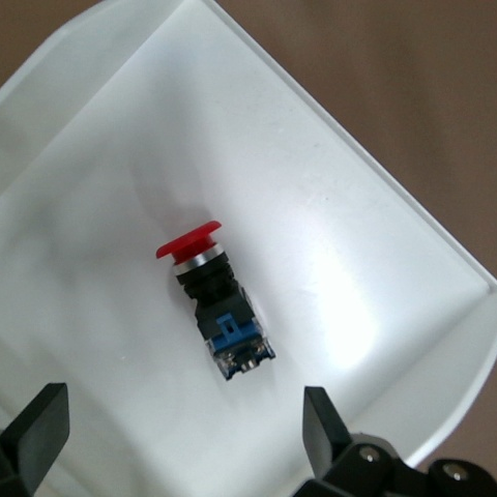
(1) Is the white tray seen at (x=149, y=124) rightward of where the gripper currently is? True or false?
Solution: false
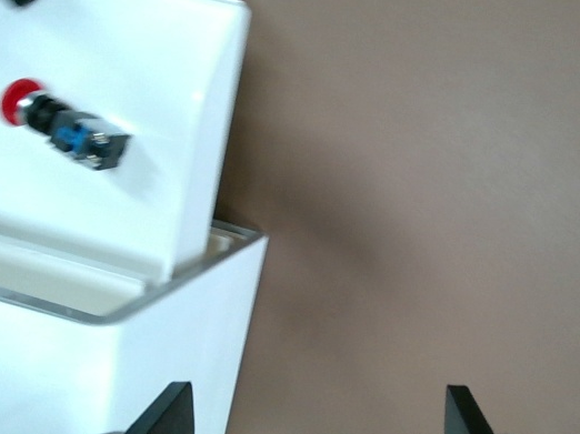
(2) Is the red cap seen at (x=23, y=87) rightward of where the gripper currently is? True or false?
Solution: false
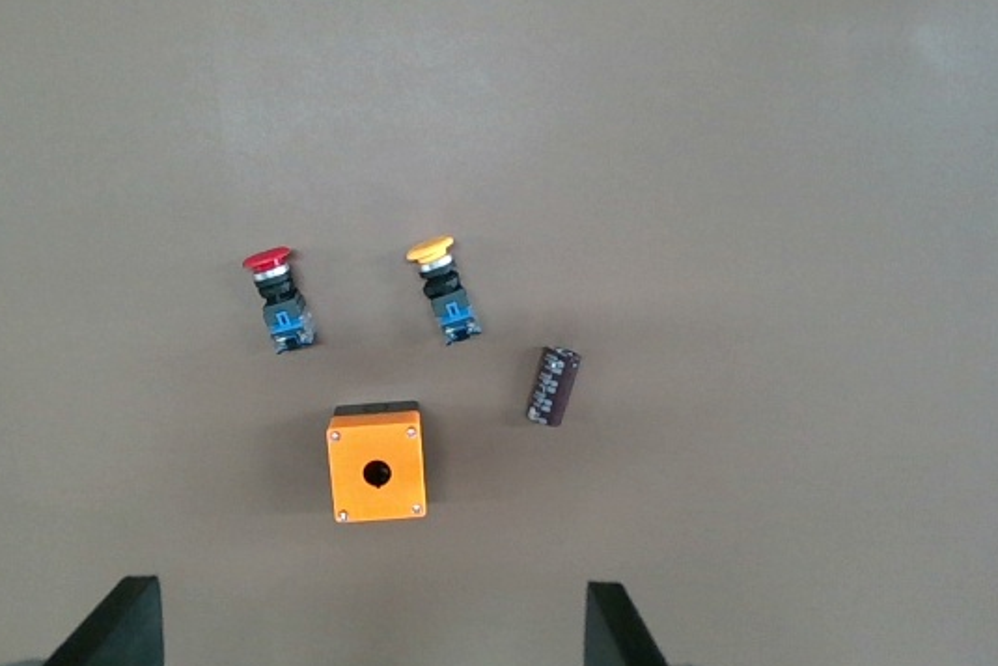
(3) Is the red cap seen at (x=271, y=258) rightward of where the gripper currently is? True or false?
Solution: false
